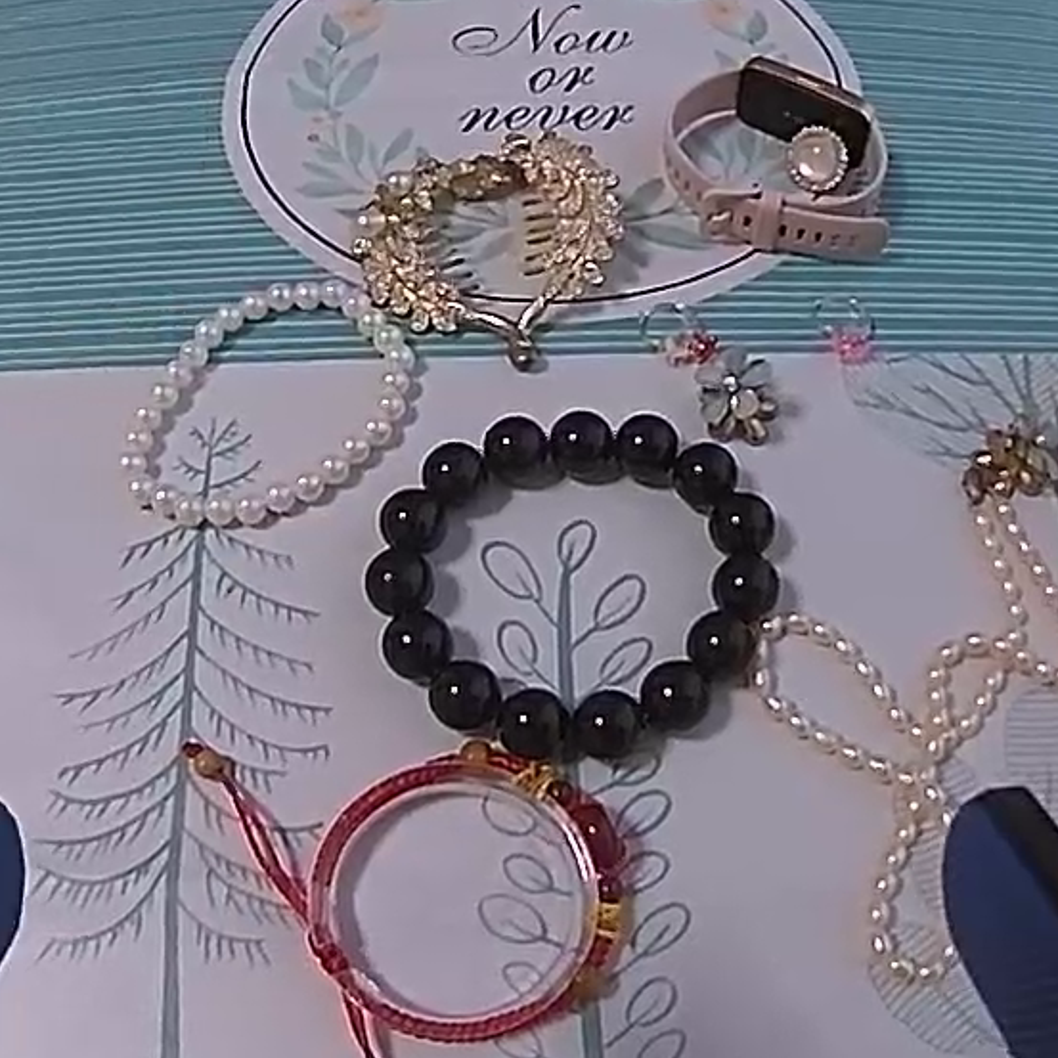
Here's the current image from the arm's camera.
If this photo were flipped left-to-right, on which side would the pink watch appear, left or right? left
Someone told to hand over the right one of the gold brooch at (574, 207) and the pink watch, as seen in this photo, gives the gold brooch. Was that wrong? yes
